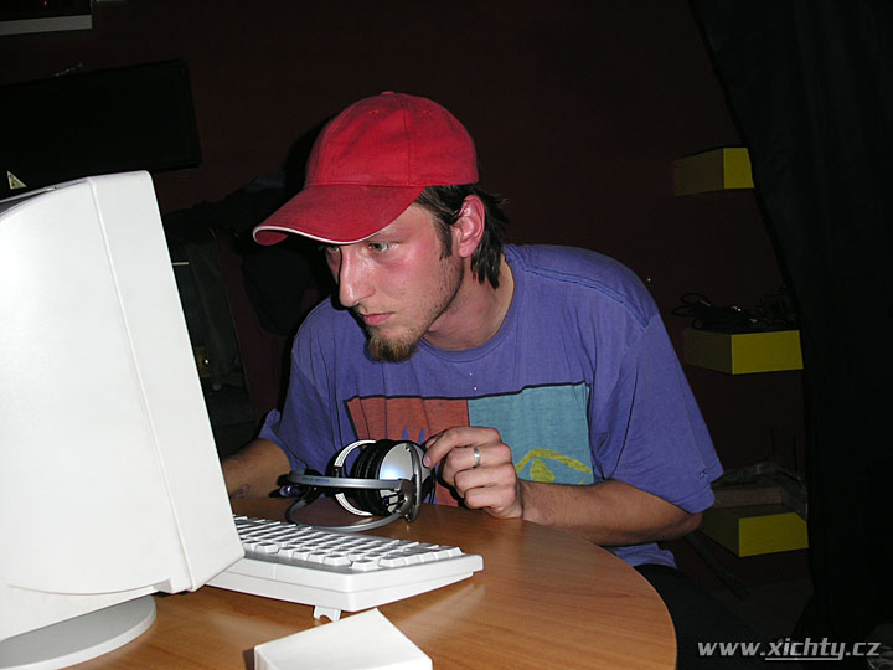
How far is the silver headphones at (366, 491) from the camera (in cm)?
110.0
